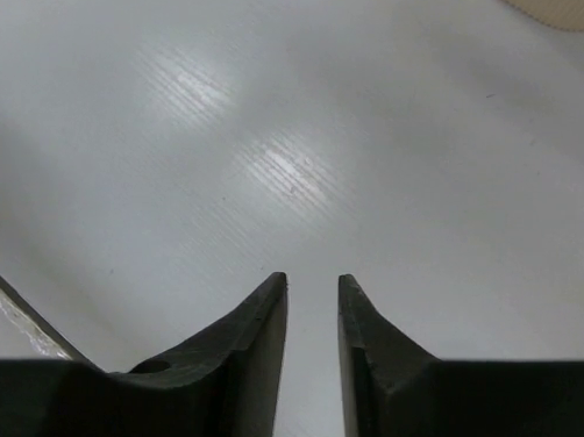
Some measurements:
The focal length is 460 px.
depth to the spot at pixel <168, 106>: 14.2 inches
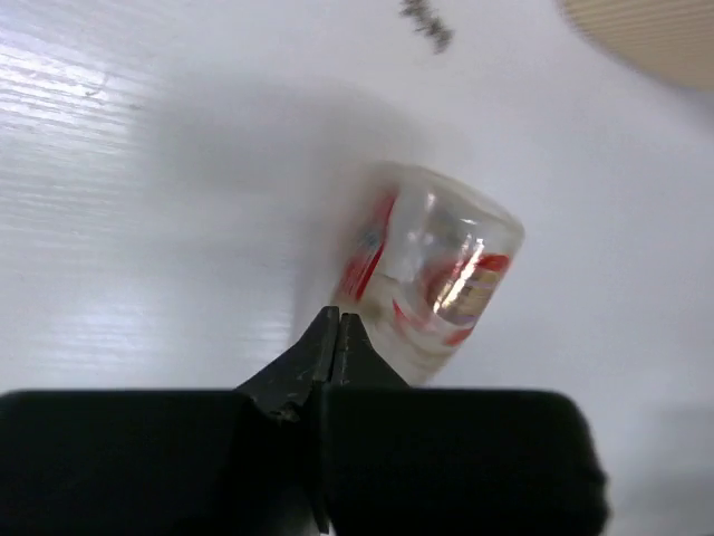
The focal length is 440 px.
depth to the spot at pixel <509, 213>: 10.3 inches
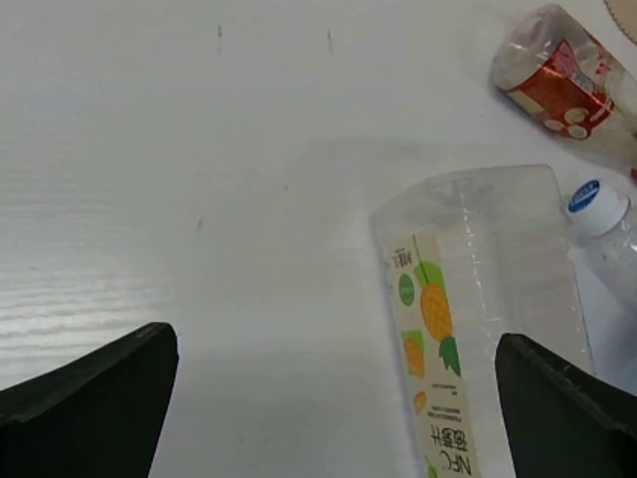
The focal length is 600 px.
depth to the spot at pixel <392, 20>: 14.4 inches
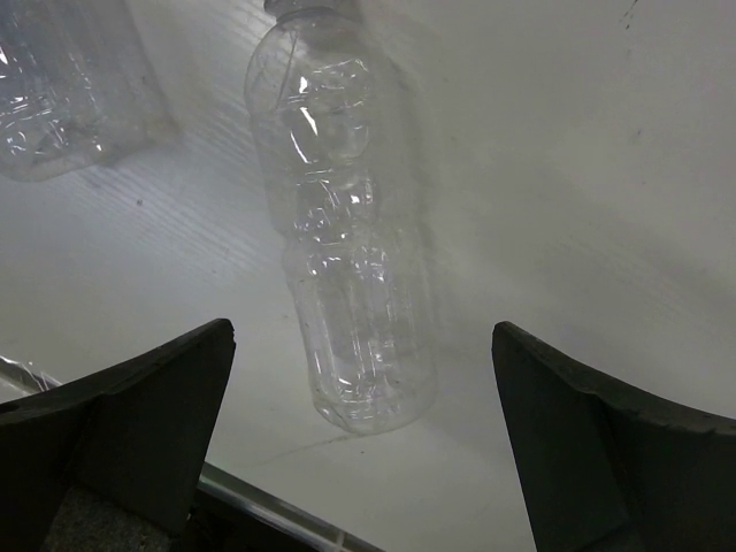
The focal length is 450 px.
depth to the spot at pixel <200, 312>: 10.1 inches
